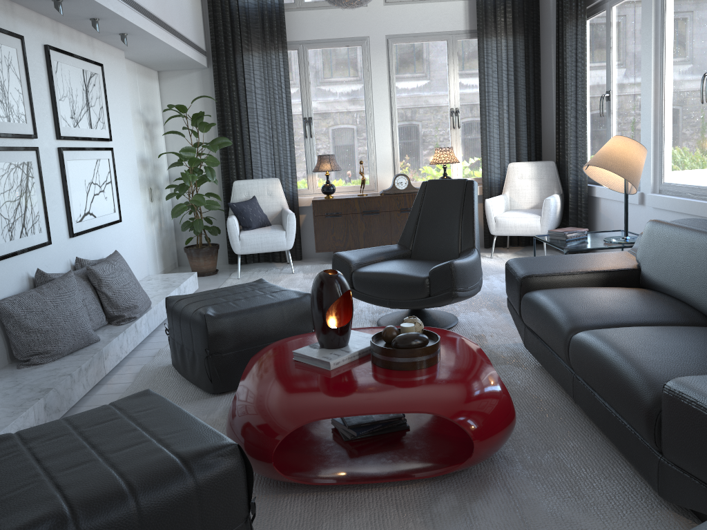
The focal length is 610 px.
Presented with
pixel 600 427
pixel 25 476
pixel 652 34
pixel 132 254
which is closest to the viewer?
pixel 25 476

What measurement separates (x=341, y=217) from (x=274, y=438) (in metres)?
3.83

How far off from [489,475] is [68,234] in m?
2.75

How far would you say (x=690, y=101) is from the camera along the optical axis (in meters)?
3.78

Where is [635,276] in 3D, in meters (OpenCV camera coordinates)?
(1.33, 0.17, 2.88)

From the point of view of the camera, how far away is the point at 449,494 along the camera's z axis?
5.93 ft

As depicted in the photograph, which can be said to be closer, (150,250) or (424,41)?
(150,250)

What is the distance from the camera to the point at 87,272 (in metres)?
3.36

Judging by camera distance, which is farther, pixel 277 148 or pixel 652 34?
pixel 277 148

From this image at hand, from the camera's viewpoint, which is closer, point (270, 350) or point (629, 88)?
point (270, 350)

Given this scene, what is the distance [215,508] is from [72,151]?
113 inches

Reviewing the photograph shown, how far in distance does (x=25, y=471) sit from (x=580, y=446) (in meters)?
1.64

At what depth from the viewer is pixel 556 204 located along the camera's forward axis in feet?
17.2

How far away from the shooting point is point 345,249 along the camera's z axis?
5585 mm

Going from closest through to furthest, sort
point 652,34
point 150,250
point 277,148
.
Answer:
point 652,34 → point 150,250 → point 277,148

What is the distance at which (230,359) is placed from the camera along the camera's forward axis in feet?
8.89

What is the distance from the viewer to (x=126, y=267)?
3682 millimetres

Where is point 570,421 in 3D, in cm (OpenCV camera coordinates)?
(79, 66, 222)

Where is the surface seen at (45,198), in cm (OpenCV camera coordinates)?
(-167, -23, 331)

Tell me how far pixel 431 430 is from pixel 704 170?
8.52ft

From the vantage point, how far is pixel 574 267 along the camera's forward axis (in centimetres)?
294

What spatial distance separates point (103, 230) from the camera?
405 centimetres

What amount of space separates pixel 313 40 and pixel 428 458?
464cm
